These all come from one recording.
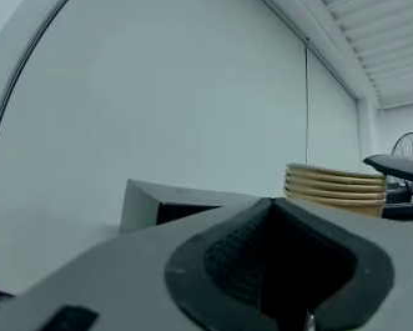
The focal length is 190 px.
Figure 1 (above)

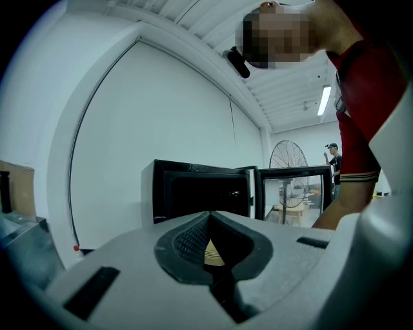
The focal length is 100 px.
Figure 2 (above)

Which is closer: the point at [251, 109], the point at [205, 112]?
The point at [205, 112]

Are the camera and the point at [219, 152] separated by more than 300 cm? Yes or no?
No

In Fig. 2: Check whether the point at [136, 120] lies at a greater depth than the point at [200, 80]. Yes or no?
No

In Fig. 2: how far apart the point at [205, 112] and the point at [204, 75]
75 cm

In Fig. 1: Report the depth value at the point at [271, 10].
121 cm

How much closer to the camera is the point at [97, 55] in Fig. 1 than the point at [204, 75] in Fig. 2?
55 cm

